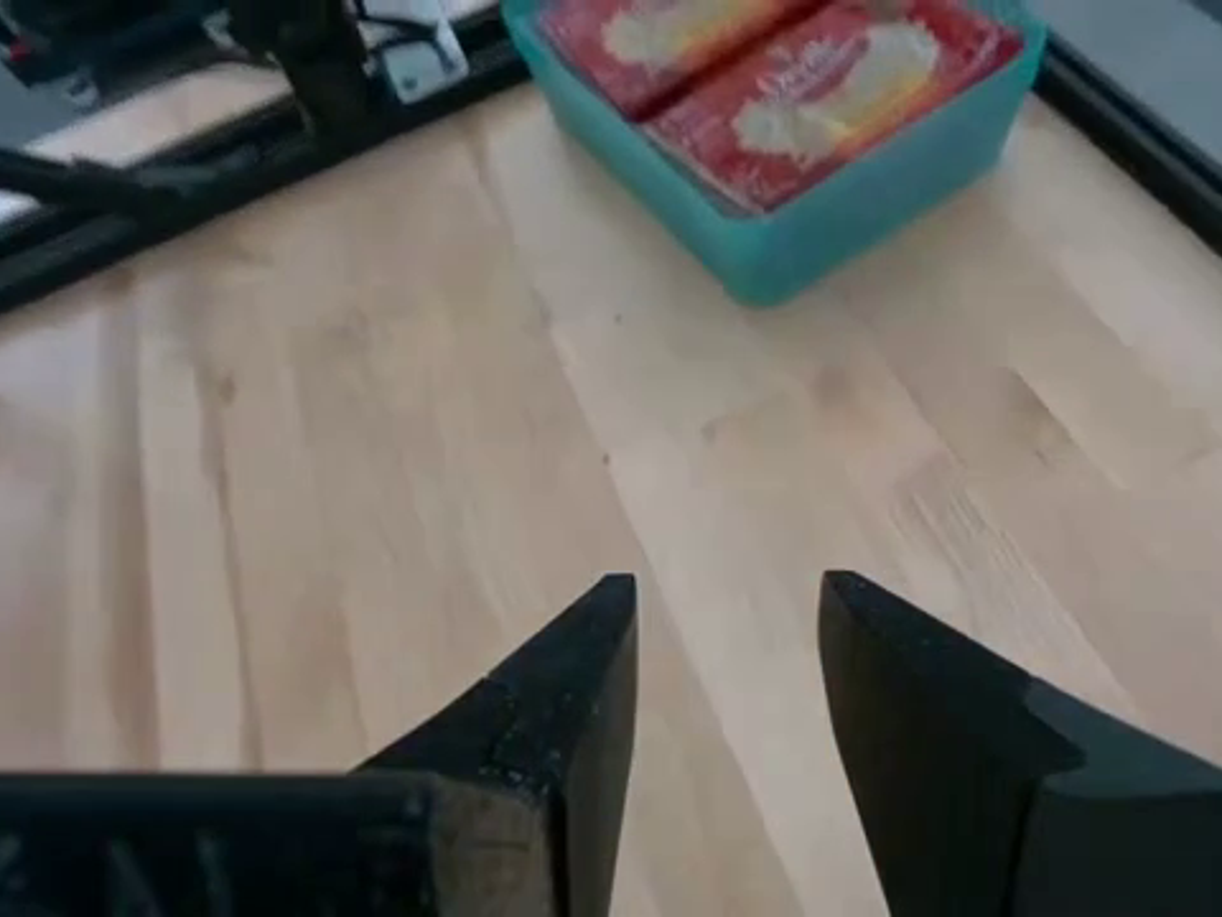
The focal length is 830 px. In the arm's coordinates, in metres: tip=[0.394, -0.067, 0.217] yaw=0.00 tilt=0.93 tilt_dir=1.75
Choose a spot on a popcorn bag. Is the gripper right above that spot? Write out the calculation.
Popcorn bag: at (871, 64)
Where the gripper would land: (812, 830)
Gap right in the picture: about 0.066 m
Gap up in the picture: about 0.341 m
Picture right, in the arm's axes = (cos(yaw), sin(yaw)) = (cos(0.00), sin(0.00)) = (1.000, 0.000)
Picture up, in the arm's axes = (-sin(yaw), cos(yaw)) = (0.000, 1.000)
Move = gap right * picture right + gap up * picture up = 0.066 * (1.000, 0.000) + 0.341 * (0.000, 1.000) = (0.066, 0.341) m
Target = tip + move = (0.394, -0.067) + (0.066, 0.341) = (0.460, 0.274) m
Distance to move = sqrt(0.066^2 + 0.341^2) = 0.347 m
Lined up (within 0.02 m)? 0.347 >= 0.02, so no
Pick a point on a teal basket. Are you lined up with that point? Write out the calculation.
Teal basket: at (770, 253)
Where the gripper would land: (812, 830)
Gap right in the picture: about 0.006 m (measured in the arm's xy plane; from this camera angle, the point appears left of the landing spot)
Gap up in the picture: about 0.240 m
Picture right, in the arm's axes = (cos(yaw), sin(yaw)) = (cos(0.00), sin(0.00)) = (1.000, 0.000)
Picture up, in the arm's axes = (-sin(yaw), cos(yaw)) = (0.000, 1.000)
Move = gap right * picture right + gap up * picture up = 0.006 * (1.000, 0.000) + 0.240 * (0.000, 1.000) = (0.006, 0.240) m
Target = tip + move = (0.394, -0.067) + (0.006, 0.240) = (0.400, 0.173) m
Distance to move = sqrt(0.006^2 + 0.240^2) = 0.240 m
Lined up (within 0.02 m)? 0.240 >= 0.02, so no
